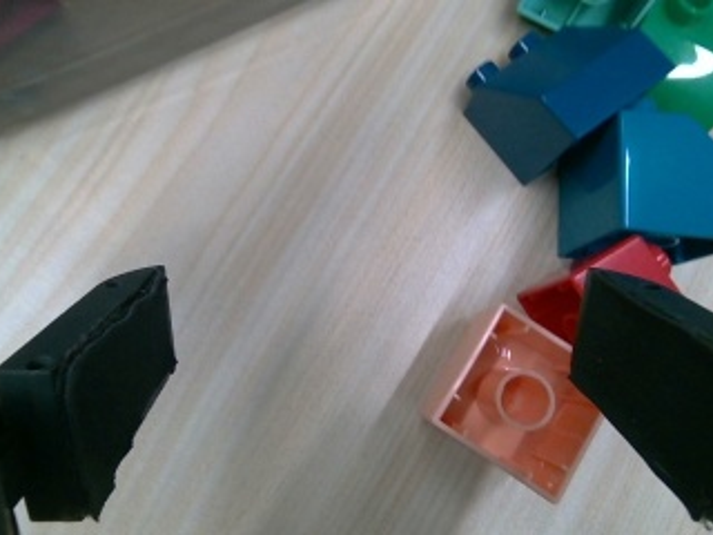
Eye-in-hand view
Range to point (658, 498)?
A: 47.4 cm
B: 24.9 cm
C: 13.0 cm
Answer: C
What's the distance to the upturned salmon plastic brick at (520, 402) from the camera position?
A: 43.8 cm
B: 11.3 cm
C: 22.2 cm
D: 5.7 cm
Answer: B
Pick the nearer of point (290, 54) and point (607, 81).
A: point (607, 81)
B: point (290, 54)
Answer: A
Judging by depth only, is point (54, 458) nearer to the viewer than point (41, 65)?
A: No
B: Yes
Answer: B
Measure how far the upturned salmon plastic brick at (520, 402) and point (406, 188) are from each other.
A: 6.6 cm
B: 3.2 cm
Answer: A
